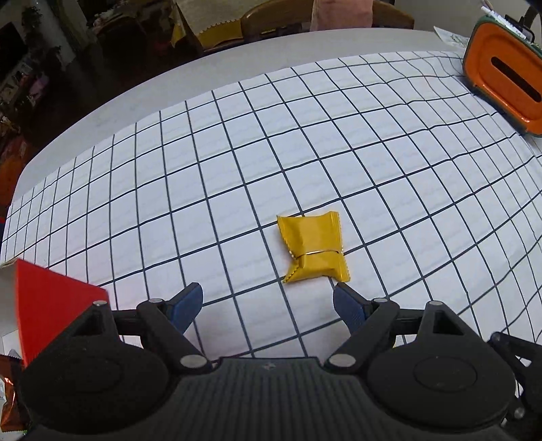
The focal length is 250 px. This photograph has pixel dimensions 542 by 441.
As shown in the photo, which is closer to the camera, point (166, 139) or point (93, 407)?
point (93, 407)

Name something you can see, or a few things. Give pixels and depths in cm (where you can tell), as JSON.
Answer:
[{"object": "orange holder", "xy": [501, 75]}, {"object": "tabletop", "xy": [305, 142], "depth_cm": 24.8}, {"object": "red box", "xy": [51, 305]}]

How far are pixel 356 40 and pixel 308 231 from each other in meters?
0.38

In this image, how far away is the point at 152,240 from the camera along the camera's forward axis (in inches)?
8.77

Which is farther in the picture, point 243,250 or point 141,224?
point 141,224

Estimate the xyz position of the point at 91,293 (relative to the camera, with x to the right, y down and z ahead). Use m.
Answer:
(-0.156, 0.059, 0.180)

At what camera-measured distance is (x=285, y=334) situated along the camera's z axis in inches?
7.07

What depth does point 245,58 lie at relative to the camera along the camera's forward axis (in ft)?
1.08

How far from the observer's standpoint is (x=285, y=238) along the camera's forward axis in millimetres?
187

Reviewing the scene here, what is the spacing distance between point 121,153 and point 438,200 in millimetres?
366

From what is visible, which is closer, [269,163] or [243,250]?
[243,250]

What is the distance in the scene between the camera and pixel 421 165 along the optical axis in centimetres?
22.5

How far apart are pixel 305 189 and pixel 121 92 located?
2100mm

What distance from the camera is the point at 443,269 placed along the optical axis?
0.18 m

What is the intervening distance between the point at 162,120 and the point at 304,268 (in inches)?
10.21

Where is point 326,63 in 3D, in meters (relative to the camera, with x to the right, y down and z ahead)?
(0.083, -0.231, 0.303)

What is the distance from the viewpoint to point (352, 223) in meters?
0.21

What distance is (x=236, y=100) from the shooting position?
0.29 meters
